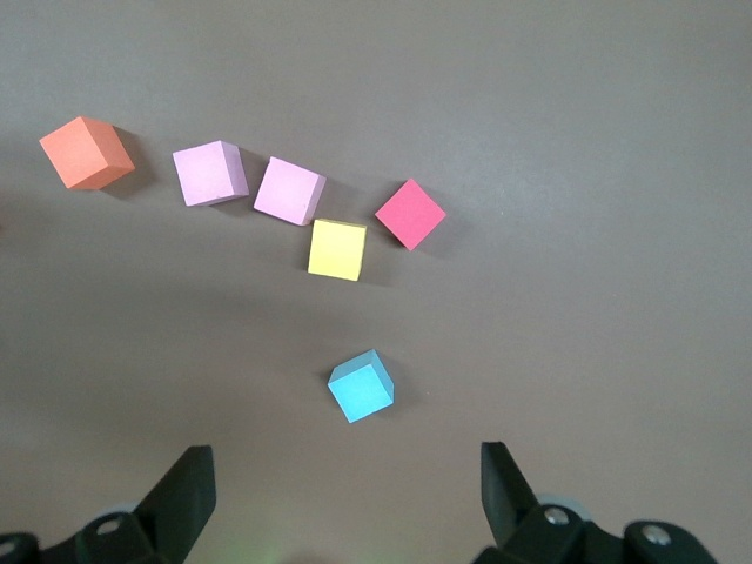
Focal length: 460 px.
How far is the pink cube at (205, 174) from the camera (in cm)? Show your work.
Actual size ~ 7.5 cm
Opposite edges: (180, 181), (242, 165)
Size in the image = sqrt((242 - 180)**2 + (181 - 165)**2) = 64 px
Depth = focal length * actual size / size in the image = 460 * 7.5 / 64 = 53.9 cm
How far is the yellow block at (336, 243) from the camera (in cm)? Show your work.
Actual size ~ 6.3 cm
Opposite edges: (332, 276), (340, 222)
Size in the image = sqrt((340 - 332)**2 + (276 - 222)**2) = 55 px
Depth = focal length * actual size / size in the image = 460 * 6.3 / 55 = 52.7 cm
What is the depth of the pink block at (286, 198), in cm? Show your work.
Actual size ~ 6.2 cm
Opposite edges: (280, 217), (299, 166)
Size in the image = sqrt((299 - 280)**2 + (217 - 166)**2) = 54 px
Depth = focal length * actual size / size in the image = 460 * 6.2 / 54 = 52.8 cm
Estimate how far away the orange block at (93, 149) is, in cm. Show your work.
Actual size ~ 7.8 cm
Opposite edges: (57, 170), (116, 137)
Size in the image = sqrt((116 - 57)**2 + (170 - 137)**2) = 68 px
Depth = focal length * actual size / size in the image = 460 * 7.8 / 68 = 52.8 cm
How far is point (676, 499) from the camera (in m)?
0.63
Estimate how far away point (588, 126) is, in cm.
55.1
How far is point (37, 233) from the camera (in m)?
0.60
